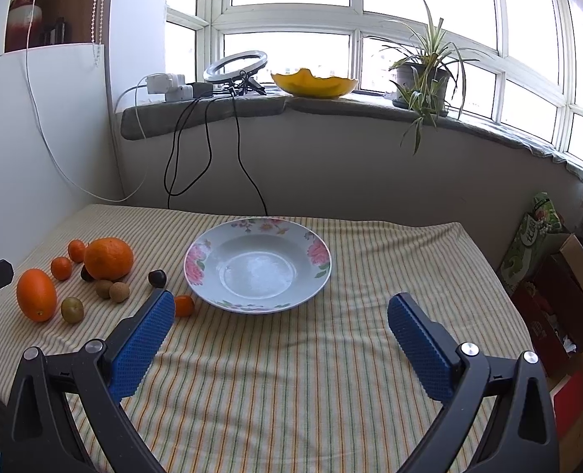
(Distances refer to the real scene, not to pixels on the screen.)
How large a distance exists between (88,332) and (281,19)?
4.398 ft

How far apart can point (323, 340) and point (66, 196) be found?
58.8 centimetres

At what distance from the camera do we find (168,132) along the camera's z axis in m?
0.516

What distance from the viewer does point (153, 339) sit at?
0.273 feet

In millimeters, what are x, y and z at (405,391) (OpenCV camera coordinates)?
(108, 147, 194)

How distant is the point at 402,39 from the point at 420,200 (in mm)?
956

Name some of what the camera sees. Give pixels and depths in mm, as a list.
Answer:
- small mandarin (184, 305): 260 mm
- plant (425, 77): 342 mm
- yellow bowl (316, 85): 451 mm

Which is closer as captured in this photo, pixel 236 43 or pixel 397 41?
pixel 397 41

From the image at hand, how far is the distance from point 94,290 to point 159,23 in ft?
2.779

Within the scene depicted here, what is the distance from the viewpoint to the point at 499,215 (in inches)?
22.03

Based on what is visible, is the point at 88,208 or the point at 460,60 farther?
the point at 88,208

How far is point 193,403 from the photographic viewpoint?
0.179 m

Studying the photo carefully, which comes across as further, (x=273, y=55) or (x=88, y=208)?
(x=273, y=55)

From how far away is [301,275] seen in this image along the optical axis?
315 mm

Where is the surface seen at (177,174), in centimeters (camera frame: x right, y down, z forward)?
(-27.7, -14.8, 57.0)

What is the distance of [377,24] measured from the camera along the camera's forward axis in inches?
34.02

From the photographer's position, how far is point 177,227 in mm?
414

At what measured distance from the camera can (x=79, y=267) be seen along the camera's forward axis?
1.009 feet
